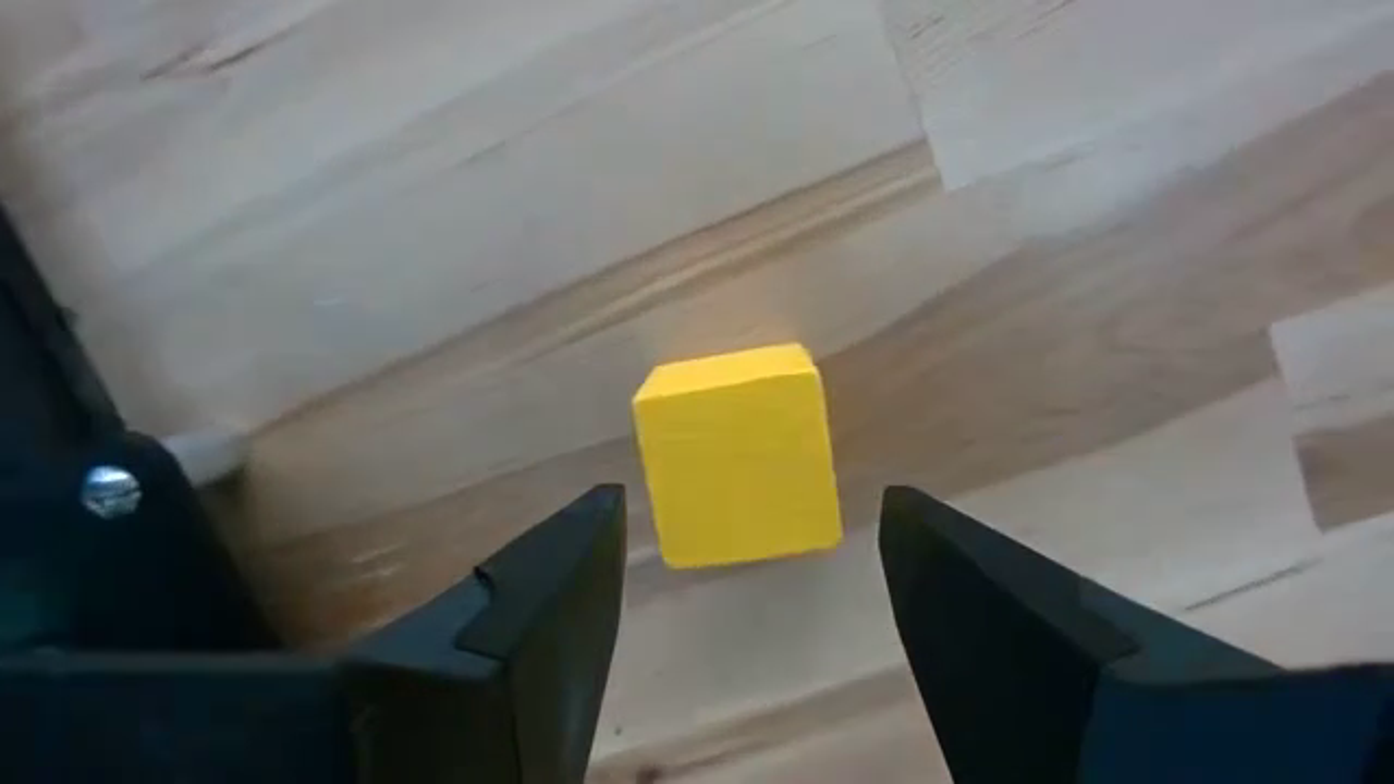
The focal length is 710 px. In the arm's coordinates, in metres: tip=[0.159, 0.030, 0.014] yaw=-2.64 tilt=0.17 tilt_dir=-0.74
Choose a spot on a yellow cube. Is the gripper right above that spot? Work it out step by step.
Yellow cube: pixel (737, 456)
Where the gripper would land: (766, 521)
Gap right in the picture ≈ -0.005 m
Gap up in the picture ≈ 0.010 m
Picture right, in the arm's axes = (cos(yaw), sin(yaw)) = (cos(-2.64), sin(-2.64)) = (-0.877, -0.481)
Picture up, in the arm's axes = (-sin(yaw), cos(yaw)) = (0.481, -0.877)
Move = gap right * picture right + gap up * picture up = -0.005 * (-0.877, -0.481) + 0.010 * (0.481, -0.877) = (0.009, -0.006) m
New position = tip + move = (0.159, 0.030) + (0.009, -0.006) = (0.168, 0.024) m
Length of the move = sqrt(0.009^2 + (-0.006)^2) = 0.011 m
Lined up (within 0.02 m)? 0.011 < 0.02, so yes
